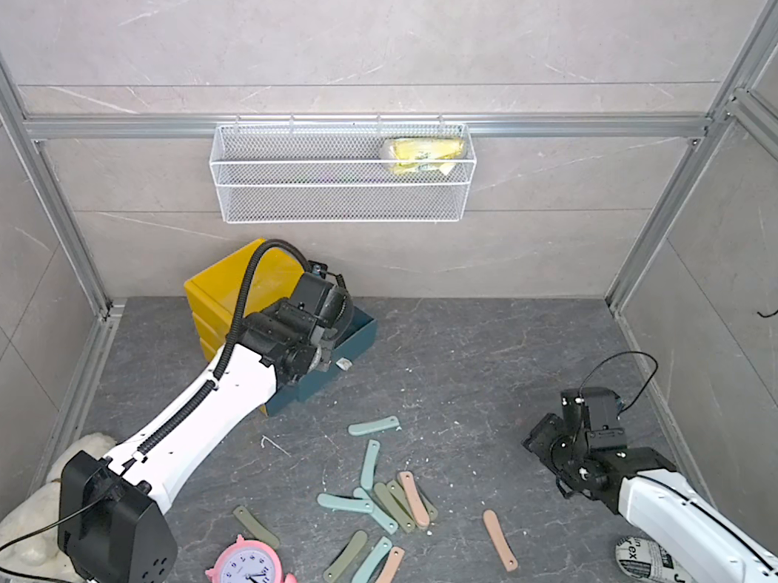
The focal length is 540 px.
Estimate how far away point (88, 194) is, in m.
1.060
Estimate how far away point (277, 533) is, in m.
0.894
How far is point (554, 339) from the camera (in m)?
1.168
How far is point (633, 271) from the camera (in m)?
1.182
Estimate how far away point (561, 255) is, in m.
1.174
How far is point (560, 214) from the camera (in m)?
1.091
